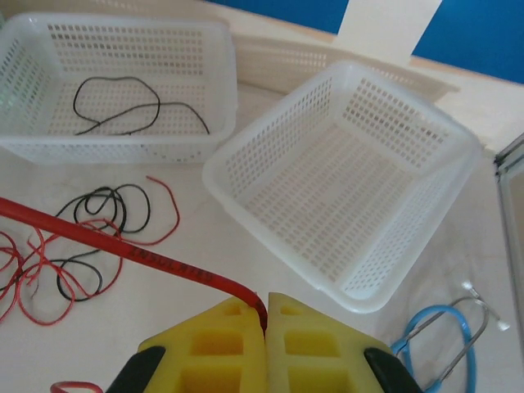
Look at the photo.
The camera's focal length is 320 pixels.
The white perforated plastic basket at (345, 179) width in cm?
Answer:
26.6 centimeters
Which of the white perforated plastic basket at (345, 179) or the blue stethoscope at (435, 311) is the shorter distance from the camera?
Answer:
the blue stethoscope
